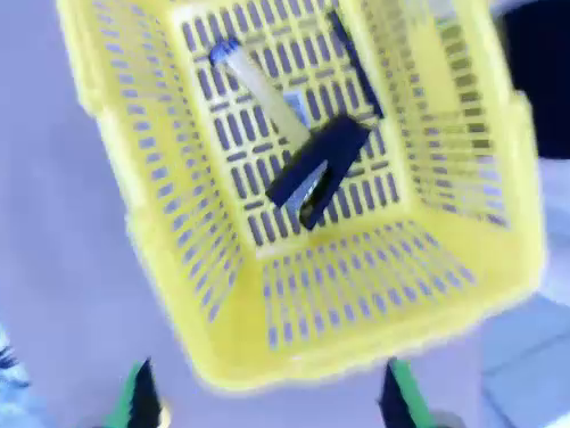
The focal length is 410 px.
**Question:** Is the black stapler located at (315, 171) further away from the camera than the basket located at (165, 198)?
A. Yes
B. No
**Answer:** A.

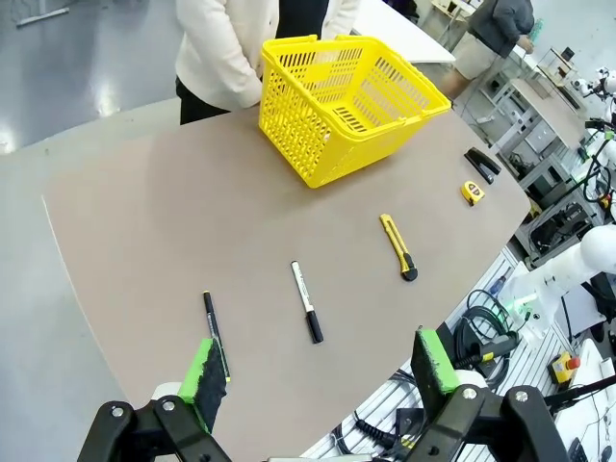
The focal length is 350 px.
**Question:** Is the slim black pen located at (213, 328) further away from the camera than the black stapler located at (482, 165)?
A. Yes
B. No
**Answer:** B.

